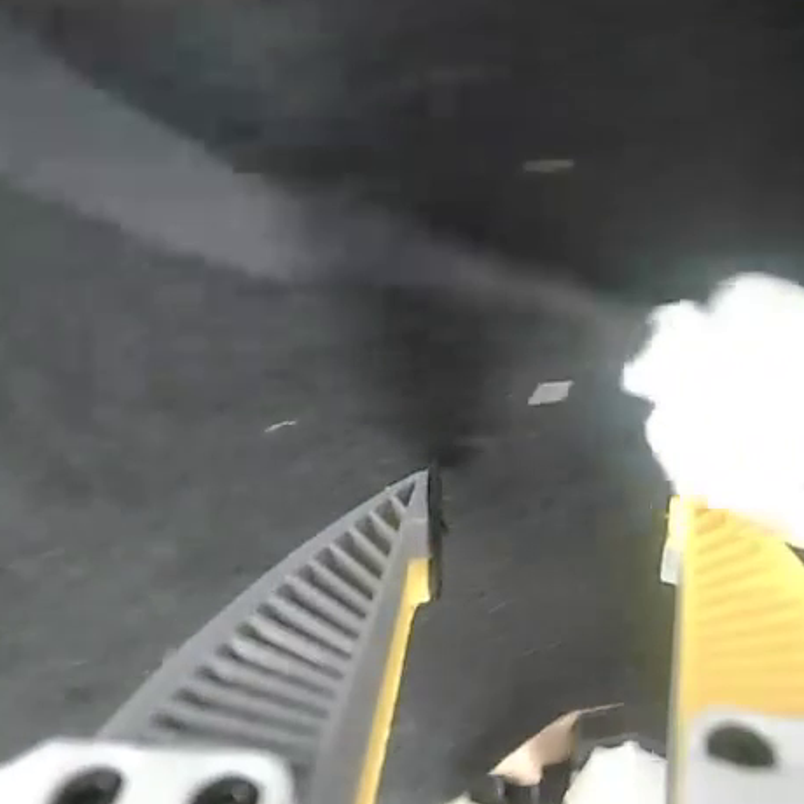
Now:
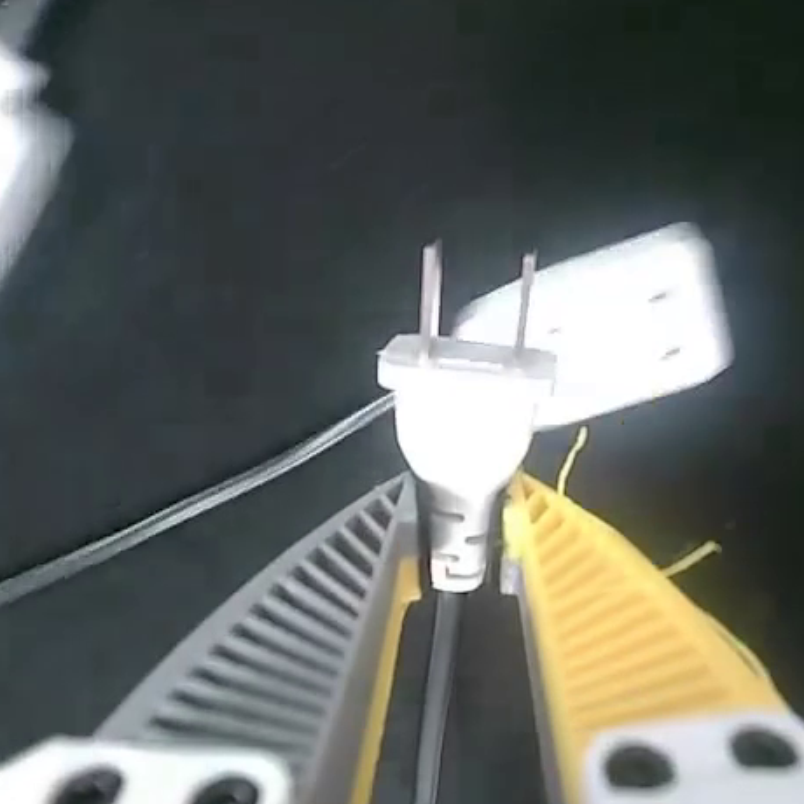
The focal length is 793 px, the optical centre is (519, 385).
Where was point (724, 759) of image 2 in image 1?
on the gripper
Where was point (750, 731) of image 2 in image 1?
on the gripper
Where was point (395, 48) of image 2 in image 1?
out of view
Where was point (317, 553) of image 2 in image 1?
on the gripper
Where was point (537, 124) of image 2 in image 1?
out of view
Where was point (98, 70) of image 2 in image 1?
out of view
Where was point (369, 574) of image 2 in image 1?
on the gripper
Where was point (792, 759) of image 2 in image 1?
on the gripper
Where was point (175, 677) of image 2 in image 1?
on the gripper
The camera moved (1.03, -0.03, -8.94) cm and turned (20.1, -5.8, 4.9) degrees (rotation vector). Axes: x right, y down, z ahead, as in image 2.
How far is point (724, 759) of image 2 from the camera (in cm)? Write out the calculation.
Match in image 1: it moves with the camera, so can't triangulate
Depth: about 7.4 cm
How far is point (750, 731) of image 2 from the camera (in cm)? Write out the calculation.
Match in image 1: it moves with the camera, so can't triangulate
Depth: about 7.8 cm
